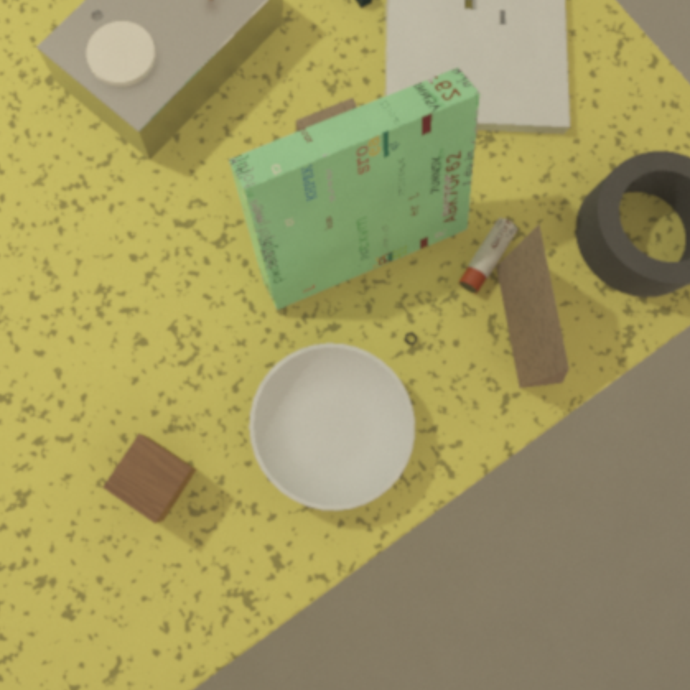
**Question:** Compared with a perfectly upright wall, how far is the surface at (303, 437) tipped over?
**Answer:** 90 degrees.

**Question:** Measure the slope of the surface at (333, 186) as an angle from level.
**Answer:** 69 degrees.

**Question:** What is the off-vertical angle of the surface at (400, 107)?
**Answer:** 69 degrees.

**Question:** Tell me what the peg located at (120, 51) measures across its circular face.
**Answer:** 5.5cm.

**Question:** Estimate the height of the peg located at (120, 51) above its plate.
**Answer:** 0.7cm.

